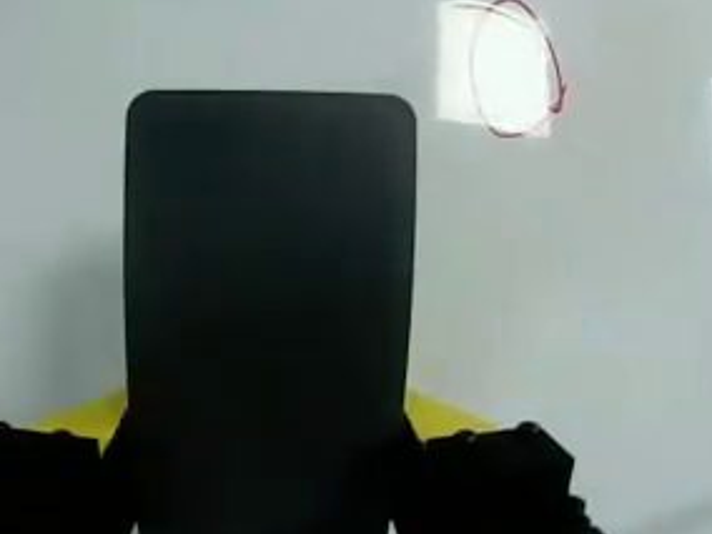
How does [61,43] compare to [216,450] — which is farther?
[61,43]

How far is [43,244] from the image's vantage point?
15.8 cm

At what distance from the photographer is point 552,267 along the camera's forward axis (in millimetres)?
195

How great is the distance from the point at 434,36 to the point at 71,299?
16.2 centimetres

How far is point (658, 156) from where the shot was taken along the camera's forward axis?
0.675ft

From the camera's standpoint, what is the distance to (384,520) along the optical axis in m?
0.096

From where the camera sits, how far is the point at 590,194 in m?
0.198

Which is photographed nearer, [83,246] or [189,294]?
[189,294]

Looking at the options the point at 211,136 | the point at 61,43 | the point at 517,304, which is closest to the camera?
the point at 211,136

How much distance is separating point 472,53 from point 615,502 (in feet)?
0.682

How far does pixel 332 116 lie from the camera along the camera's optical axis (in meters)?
0.085

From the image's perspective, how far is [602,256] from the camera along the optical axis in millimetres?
200

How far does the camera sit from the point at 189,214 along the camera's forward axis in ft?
0.272

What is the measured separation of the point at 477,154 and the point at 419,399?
11.0cm

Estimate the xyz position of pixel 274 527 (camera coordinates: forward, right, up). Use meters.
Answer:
(0.092, -0.013, -0.050)

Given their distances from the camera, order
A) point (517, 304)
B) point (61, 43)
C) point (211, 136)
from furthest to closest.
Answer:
point (517, 304) → point (61, 43) → point (211, 136)

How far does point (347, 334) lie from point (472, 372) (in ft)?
0.373

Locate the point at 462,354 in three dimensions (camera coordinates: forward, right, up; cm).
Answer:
(18.9, 3.9, -3.2)

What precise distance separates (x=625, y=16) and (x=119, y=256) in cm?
23.6

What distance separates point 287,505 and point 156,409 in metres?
0.030

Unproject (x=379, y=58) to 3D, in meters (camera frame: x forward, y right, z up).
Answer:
(0.179, 0.010, 0.073)

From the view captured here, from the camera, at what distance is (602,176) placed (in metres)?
0.199

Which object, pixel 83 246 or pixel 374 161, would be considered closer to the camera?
pixel 374 161
